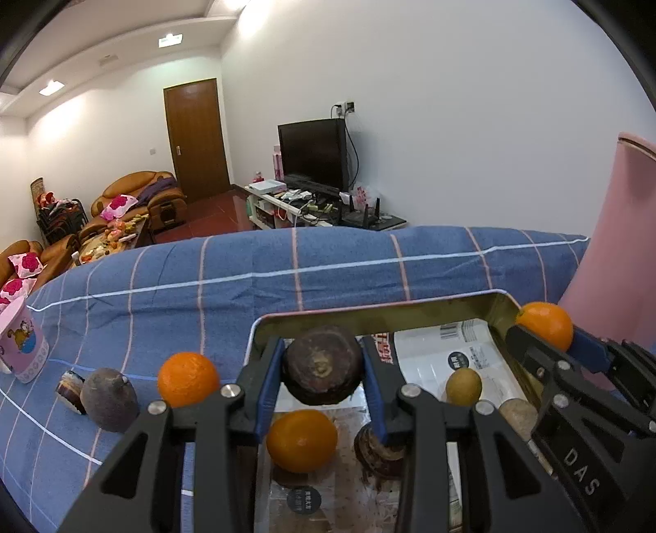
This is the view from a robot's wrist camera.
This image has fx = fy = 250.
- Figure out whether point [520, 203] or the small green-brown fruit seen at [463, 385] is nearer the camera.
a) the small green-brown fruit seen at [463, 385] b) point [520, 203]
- a
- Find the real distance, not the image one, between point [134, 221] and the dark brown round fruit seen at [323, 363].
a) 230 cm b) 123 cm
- a
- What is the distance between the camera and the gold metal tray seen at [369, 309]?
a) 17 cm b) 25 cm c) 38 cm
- a
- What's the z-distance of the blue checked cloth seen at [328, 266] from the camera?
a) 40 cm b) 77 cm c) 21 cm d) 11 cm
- c
